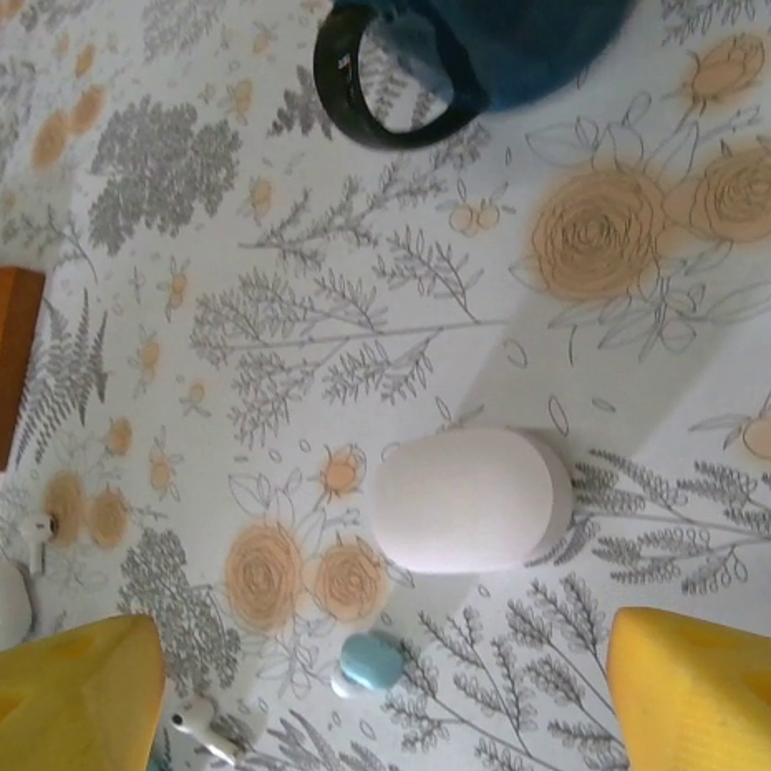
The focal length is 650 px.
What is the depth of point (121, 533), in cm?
30.6
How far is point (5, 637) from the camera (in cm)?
32.5
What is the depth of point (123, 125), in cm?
36.4
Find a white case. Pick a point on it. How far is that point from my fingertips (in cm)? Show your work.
Where the fingertips would meet: at (386, 644), depth ≈ 9.3 cm
White case: at (473, 499), depth ≈ 17.9 cm
Ahead = object depth − fingertip depth = 17.9 − 9.3 = 8.6 cm
Right of the fingertips ≈ 2.5 cm
Down from the fingertips ≈ -0.7 cm
Distance = √(ahead² + right² + down²) = √(8.6² + 2.5² + (-0.7)²) = 9.0 cm
